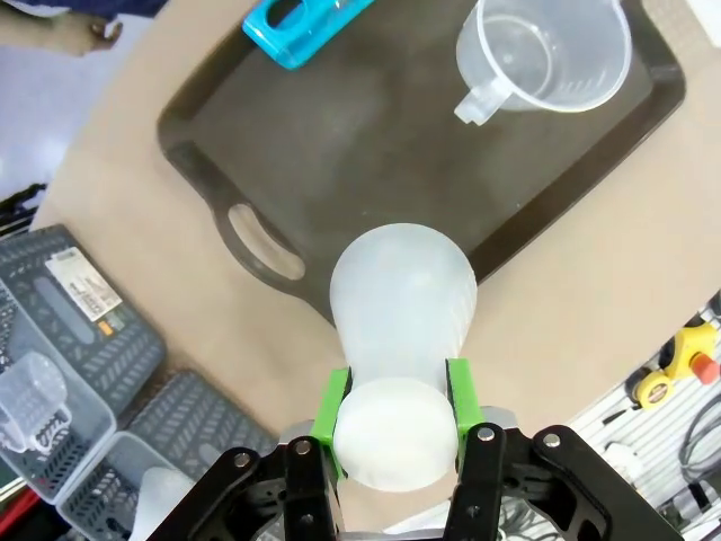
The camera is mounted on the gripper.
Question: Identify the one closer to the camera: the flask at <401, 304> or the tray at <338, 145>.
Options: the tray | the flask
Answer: the flask

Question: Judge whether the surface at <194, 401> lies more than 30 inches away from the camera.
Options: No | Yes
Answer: No

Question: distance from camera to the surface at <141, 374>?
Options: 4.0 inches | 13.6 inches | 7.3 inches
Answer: 13.6 inches

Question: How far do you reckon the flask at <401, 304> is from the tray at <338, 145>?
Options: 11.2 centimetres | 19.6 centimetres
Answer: 19.6 centimetres

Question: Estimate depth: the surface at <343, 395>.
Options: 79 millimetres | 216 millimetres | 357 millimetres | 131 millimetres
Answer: 131 millimetres

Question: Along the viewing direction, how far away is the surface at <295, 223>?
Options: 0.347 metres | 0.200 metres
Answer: 0.347 metres

